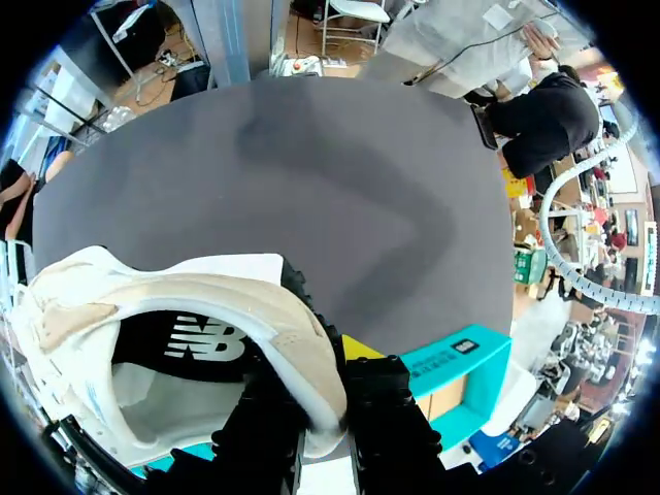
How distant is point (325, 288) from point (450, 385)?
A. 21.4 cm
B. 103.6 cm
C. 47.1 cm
C
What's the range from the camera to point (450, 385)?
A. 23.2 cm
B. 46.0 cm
B
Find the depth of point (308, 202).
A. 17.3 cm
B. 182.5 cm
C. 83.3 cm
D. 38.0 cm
D
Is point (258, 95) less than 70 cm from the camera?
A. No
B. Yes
B
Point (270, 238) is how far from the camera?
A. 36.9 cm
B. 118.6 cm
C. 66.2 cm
A
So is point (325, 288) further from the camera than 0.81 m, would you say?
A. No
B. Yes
A
